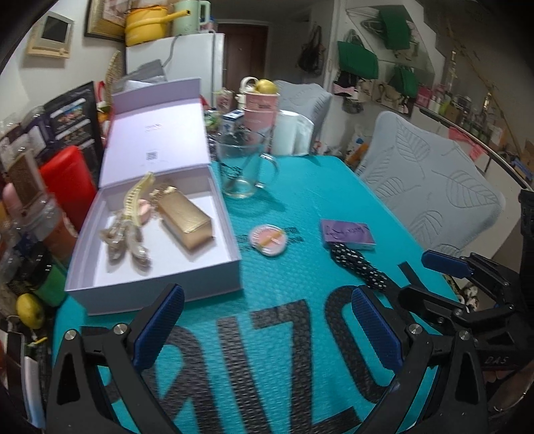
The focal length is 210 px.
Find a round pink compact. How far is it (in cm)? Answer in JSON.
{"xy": [267, 238], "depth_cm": 29.3}
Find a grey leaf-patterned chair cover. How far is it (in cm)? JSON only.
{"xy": [420, 172], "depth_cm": 38.7}
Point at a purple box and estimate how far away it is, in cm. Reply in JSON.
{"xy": [354, 235], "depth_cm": 30.1}
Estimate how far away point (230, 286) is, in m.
0.229
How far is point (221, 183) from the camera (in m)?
0.365
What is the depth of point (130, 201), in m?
0.276
